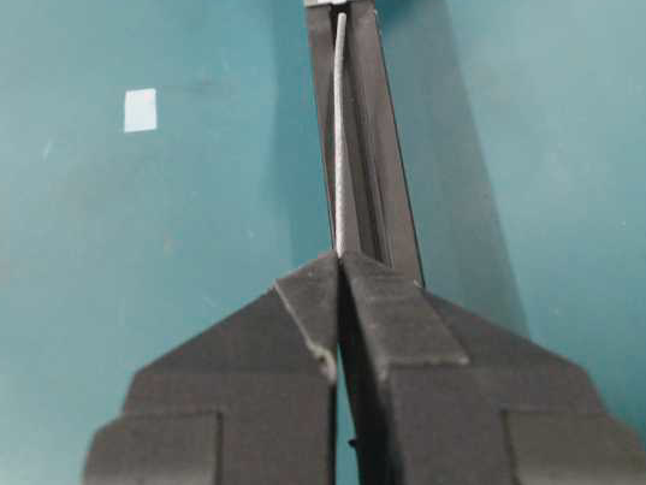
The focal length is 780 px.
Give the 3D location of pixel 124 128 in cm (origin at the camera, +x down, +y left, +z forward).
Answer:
(-3.7, 6.5, 25.6)

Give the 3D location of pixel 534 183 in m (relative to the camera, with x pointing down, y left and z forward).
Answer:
(-0.017, -0.062, 0.229)

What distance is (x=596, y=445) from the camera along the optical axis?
73mm

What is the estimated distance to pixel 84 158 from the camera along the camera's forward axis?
0.823 feet

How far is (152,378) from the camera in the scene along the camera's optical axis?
3.17 inches

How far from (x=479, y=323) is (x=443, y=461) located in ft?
0.11

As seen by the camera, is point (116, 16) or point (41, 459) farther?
point (116, 16)

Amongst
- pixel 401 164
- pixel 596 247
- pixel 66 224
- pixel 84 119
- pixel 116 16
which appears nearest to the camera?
pixel 401 164

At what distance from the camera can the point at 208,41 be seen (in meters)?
0.27

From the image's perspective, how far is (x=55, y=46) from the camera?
27.9 cm

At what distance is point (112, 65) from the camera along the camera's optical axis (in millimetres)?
271

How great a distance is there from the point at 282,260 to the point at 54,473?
8.2cm

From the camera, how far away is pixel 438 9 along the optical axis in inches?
10.62

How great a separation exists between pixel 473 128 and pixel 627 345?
8.1 centimetres

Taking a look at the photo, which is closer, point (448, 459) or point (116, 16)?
point (448, 459)

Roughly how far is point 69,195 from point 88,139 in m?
0.02

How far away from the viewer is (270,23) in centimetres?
27.4

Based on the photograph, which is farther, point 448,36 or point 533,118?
point 448,36

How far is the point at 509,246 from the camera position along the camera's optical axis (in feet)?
0.72

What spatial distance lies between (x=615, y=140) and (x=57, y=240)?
17.0cm

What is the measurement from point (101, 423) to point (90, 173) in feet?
0.27

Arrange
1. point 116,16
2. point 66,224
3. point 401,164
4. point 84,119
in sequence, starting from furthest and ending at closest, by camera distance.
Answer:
point 116,16 > point 84,119 > point 66,224 > point 401,164

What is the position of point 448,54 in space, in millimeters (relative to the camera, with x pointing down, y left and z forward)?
(-62, -41, 258)
